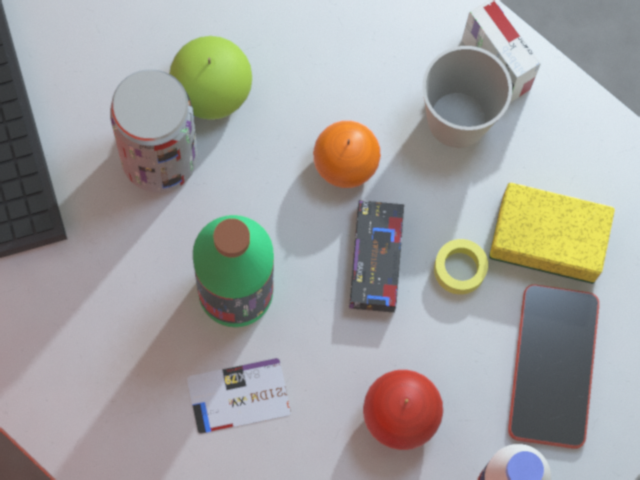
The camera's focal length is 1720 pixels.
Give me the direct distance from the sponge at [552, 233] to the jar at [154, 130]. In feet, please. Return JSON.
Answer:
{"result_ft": 1.2}
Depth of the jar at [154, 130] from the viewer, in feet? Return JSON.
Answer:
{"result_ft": 4.8}
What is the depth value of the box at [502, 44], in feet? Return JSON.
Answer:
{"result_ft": 5.2}
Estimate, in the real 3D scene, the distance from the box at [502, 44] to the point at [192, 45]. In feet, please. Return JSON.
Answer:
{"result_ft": 0.9}
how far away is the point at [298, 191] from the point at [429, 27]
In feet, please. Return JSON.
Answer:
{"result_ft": 0.7}
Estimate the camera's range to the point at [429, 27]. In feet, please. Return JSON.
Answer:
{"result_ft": 5.5}
